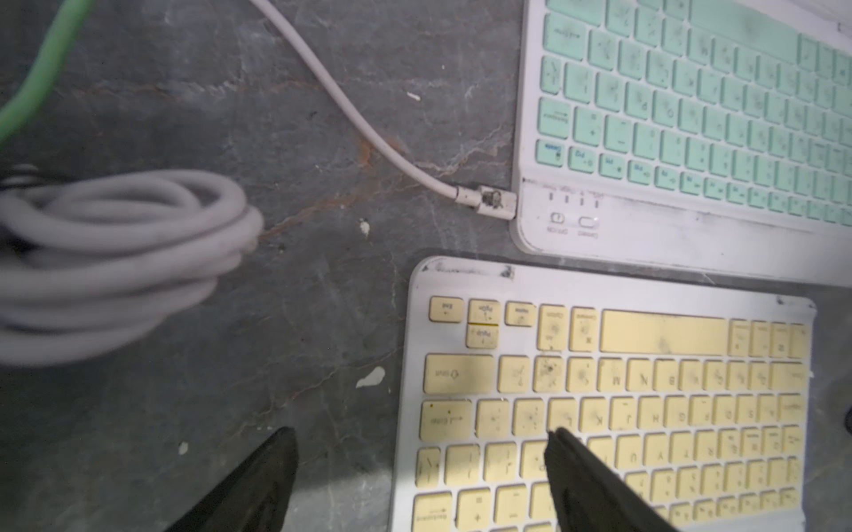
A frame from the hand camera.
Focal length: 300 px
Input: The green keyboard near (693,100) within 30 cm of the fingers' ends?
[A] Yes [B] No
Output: A
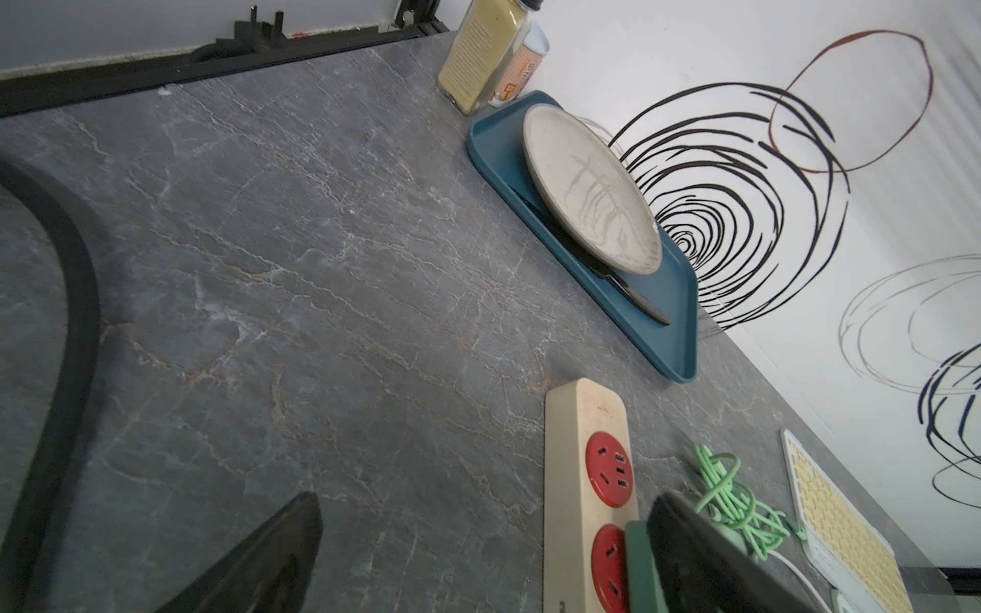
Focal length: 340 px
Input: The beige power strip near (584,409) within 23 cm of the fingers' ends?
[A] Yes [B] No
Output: A
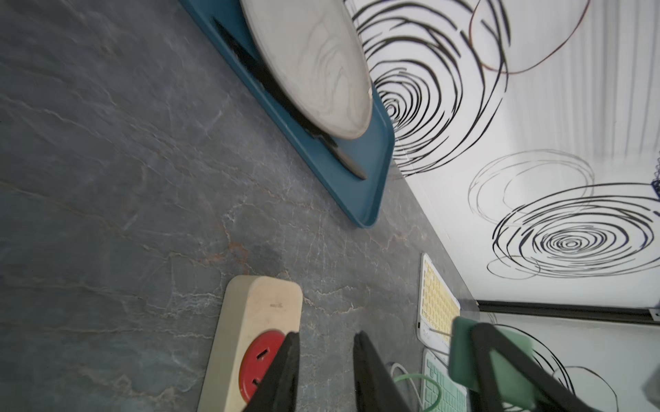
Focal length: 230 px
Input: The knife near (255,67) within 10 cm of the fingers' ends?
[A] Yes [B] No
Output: B
